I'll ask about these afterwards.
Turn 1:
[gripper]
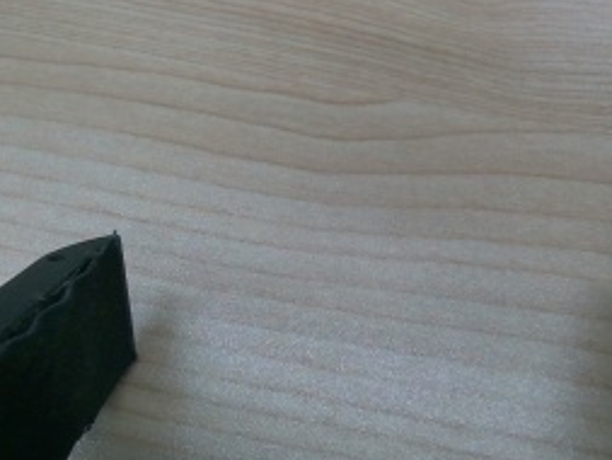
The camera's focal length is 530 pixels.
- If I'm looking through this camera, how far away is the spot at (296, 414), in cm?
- 9.2 centimetres
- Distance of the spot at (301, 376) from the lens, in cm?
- 9.5 centimetres
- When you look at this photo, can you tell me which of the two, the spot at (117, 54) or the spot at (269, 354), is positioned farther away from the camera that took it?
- the spot at (117, 54)
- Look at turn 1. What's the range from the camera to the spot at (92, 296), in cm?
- 7.5 centimetres
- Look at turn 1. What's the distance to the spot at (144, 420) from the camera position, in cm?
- 9.3 centimetres
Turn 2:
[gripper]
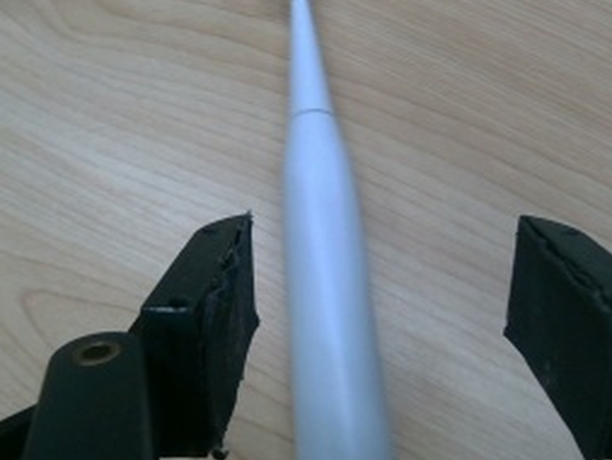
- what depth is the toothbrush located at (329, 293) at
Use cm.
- 14.7 centimetres
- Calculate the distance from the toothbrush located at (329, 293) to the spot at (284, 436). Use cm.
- 4.4 centimetres
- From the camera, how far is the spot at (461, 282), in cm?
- 16.4 centimetres
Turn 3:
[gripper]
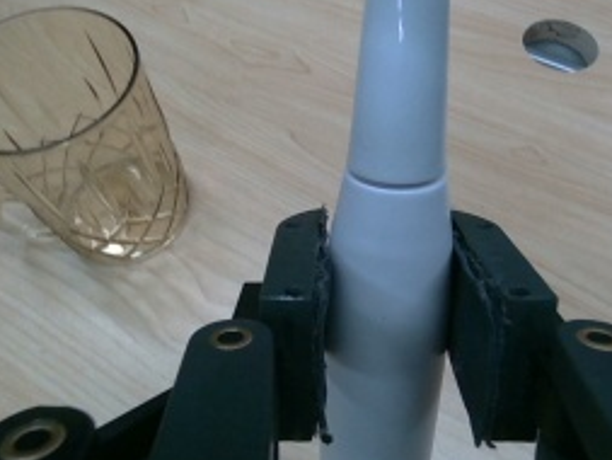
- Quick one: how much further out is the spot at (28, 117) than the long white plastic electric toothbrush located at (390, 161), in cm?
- 16.8 centimetres
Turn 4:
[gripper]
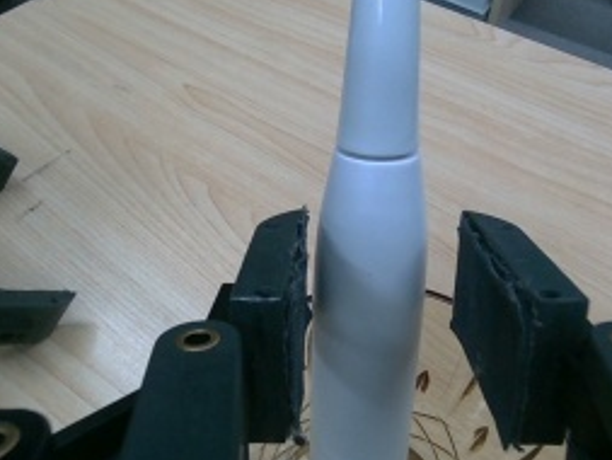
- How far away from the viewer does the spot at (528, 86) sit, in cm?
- 33.2 centimetres
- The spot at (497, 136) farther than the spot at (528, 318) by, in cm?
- 23.3 centimetres
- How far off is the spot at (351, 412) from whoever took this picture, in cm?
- 10.1 centimetres
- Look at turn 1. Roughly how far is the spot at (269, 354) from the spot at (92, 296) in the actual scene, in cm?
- 3.4 centimetres
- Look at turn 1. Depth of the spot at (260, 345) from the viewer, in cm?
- 9.8 centimetres
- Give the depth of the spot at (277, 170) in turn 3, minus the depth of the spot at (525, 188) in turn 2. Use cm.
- 12.8 centimetres
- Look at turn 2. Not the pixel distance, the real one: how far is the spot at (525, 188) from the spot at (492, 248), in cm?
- 2.6 centimetres
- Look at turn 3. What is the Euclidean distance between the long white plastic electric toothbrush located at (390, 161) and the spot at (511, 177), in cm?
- 23.6 centimetres
